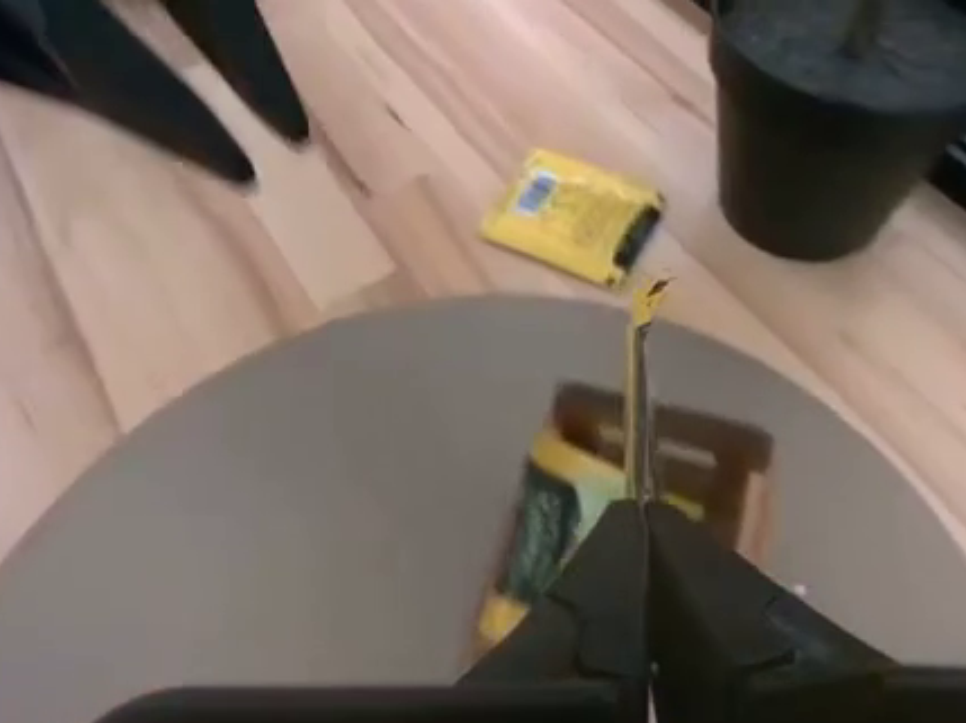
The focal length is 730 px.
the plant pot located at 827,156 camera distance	11.0 in
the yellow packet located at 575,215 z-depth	13.9 in
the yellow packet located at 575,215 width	2.9 in
